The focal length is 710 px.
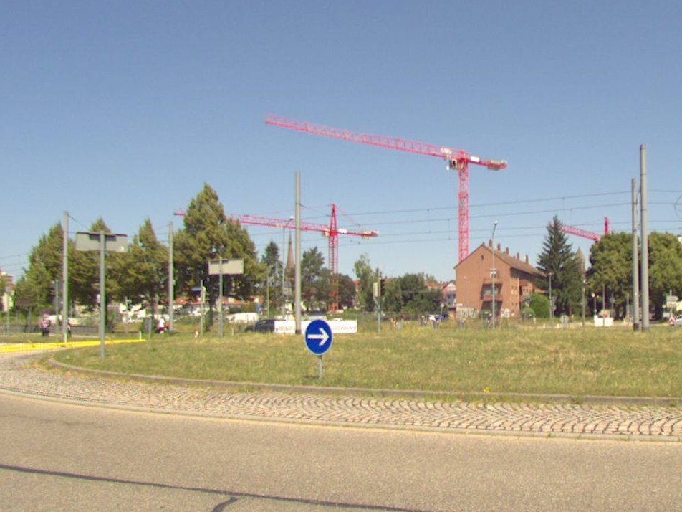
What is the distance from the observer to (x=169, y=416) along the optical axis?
10036 mm

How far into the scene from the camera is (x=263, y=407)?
10.3 metres

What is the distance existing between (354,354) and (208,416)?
29.9ft

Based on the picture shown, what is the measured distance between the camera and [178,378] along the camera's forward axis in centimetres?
1353

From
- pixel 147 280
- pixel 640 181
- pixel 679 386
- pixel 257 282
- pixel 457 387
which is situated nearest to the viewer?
pixel 679 386

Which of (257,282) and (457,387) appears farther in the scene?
(257,282)

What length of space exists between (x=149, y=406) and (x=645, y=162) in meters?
27.6

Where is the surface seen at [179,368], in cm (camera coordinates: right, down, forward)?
(-348, 241, 1609)

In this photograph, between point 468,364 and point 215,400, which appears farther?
point 468,364

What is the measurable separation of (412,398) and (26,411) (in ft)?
19.5

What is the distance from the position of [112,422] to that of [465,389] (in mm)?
4898

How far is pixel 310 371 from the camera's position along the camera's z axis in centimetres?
1436

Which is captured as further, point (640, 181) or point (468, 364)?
point (640, 181)

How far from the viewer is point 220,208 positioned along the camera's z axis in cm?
7689

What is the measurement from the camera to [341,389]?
36.7 feet

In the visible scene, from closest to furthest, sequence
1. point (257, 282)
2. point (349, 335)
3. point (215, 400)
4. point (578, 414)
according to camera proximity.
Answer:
point (578, 414) < point (215, 400) < point (349, 335) < point (257, 282)

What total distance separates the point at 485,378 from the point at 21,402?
308 inches

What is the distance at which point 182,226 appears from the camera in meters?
76.6

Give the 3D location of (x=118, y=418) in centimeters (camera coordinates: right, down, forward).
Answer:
(-305, 220, 1027)

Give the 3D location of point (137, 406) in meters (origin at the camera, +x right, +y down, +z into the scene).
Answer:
(-3.04, 2.22, 11.18)

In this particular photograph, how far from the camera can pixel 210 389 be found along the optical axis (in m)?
12.5

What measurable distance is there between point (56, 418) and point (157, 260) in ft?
210

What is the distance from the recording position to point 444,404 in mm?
9777
